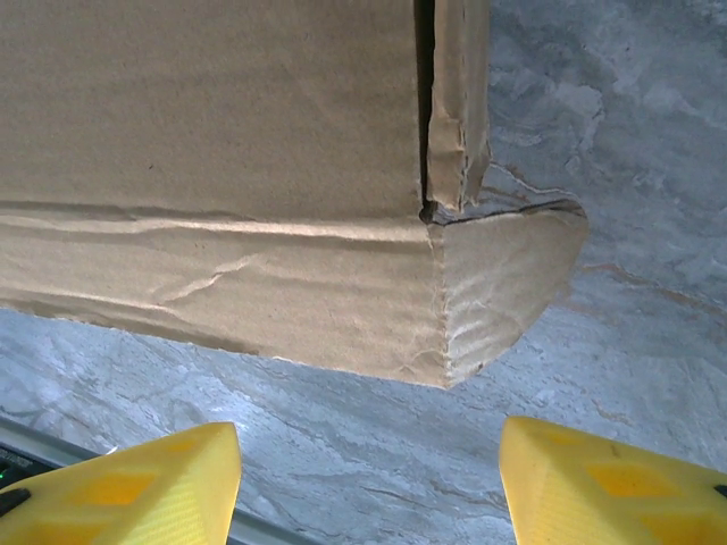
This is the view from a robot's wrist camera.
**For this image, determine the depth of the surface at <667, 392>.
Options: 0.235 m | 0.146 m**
0.146 m

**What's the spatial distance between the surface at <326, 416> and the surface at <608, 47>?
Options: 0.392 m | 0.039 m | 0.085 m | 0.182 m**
0.182 m

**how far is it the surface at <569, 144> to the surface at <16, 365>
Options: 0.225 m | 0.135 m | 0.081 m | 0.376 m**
0.376 m

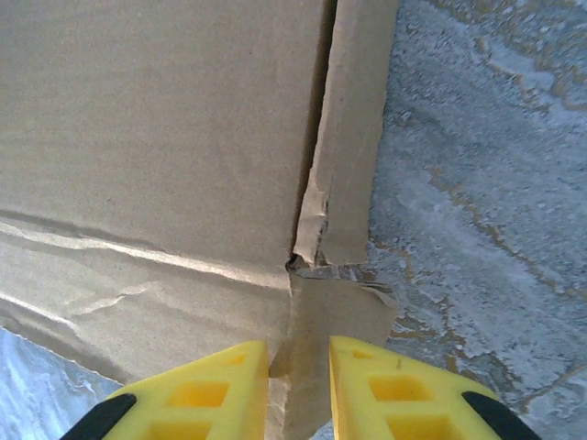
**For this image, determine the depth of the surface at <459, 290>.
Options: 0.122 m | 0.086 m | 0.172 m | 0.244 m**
0.122 m

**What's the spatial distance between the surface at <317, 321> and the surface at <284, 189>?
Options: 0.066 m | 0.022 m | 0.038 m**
0.038 m

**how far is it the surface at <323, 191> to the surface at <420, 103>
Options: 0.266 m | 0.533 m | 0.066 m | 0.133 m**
0.066 m

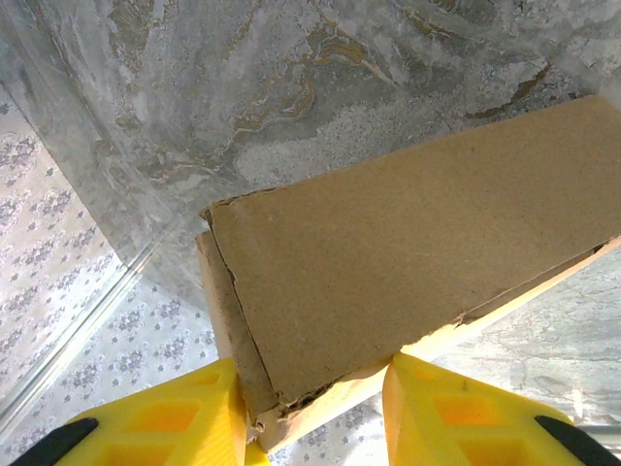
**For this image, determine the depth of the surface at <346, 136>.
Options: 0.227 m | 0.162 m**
0.227 m

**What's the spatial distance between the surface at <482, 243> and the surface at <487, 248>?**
0.002 m.

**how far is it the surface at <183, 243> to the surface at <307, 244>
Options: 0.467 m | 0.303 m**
0.467 m

